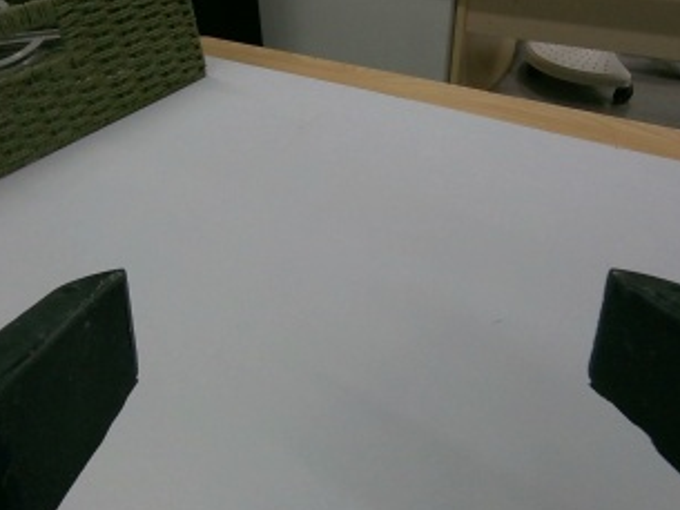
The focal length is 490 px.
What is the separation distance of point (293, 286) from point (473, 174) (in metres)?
0.17

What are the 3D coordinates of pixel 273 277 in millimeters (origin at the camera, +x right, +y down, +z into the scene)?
(-43, 14, 305)

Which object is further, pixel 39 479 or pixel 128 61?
pixel 128 61

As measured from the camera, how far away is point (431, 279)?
29.6 centimetres

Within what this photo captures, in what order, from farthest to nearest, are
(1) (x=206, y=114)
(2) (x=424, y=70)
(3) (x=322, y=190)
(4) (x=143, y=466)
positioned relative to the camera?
(2) (x=424, y=70) > (1) (x=206, y=114) > (3) (x=322, y=190) > (4) (x=143, y=466)

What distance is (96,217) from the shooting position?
14.21 inches

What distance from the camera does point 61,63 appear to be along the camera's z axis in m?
0.42

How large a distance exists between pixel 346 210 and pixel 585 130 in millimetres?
246

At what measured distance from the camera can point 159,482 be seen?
211mm

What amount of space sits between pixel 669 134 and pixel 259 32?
133.8 centimetres

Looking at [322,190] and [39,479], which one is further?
[322,190]

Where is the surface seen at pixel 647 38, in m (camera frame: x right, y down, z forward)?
(0.750, -0.529, 1.210)

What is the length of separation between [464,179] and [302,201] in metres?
0.12

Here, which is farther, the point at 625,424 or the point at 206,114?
the point at 206,114

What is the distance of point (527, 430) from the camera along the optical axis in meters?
0.22

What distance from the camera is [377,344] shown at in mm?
263

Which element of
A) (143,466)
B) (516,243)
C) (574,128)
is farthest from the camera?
(574,128)

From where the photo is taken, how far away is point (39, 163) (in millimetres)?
426

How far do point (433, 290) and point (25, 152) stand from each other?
0.38 m

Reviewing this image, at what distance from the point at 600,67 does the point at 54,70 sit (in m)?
1.72

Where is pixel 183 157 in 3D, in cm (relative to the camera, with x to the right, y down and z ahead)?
(-13.8, -8.7, 42.1)

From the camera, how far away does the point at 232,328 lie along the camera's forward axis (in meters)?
0.28

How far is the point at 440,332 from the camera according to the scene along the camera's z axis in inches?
10.50
